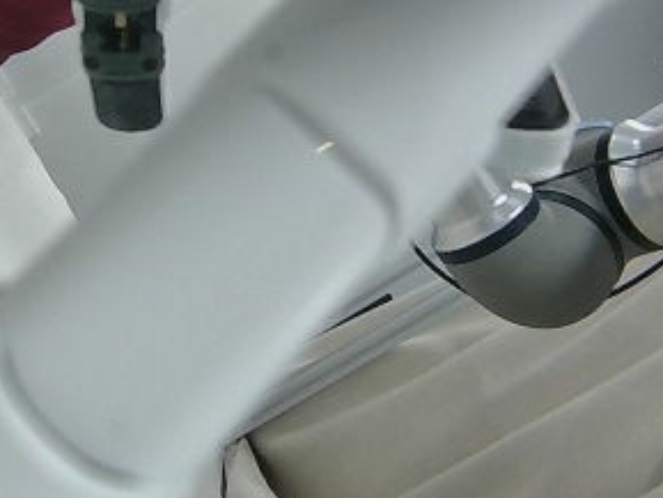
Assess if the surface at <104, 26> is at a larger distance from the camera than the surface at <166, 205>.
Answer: yes
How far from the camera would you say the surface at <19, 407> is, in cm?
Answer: 7.2 cm
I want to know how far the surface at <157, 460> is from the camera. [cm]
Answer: 7.4 cm
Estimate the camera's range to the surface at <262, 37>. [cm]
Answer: 8.4 cm
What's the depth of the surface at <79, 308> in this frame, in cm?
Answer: 7.4 cm
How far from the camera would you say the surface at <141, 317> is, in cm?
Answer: 7.4 cm
